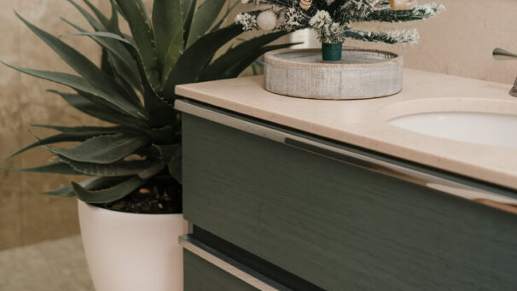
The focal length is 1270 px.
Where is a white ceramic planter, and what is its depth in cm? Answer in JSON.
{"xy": [136, 276], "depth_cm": 231.8}
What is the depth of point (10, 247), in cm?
253.1
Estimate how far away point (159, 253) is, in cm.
231.0
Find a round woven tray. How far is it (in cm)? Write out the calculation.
Position in the image: (333, 74)
Edge pixels: (264, 72), (401, 76)
Size in the image = sqrt((401 - 264)^2 + (76 - 72)^2) = 137 px
Actual size ≈ 22.5 cm
Depth = focal length * actual size / size in the image = 1270 * 22.5 / 137 = 208.6 cm
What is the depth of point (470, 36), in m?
2.323
